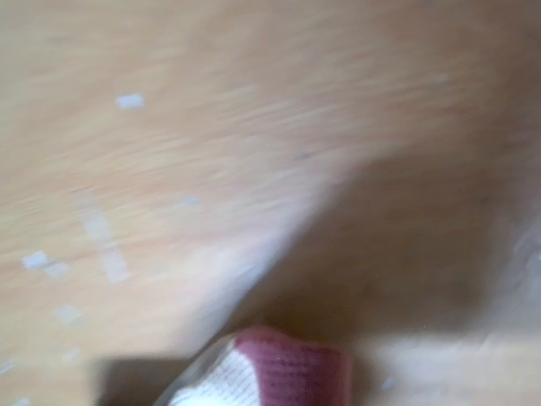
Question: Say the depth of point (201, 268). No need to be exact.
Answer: ~0.11 m

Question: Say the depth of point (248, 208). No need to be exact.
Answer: ~0.10 m

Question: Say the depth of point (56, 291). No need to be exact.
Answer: ~0.15 m

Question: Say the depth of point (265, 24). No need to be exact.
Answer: ~0.08 m

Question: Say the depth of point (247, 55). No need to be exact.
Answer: ~0.09 m

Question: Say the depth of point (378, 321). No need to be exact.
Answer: ~0.10 m

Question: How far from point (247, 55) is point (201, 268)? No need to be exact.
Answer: ~0.06 m

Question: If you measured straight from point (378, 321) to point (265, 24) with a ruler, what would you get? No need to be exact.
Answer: ~0.08 m

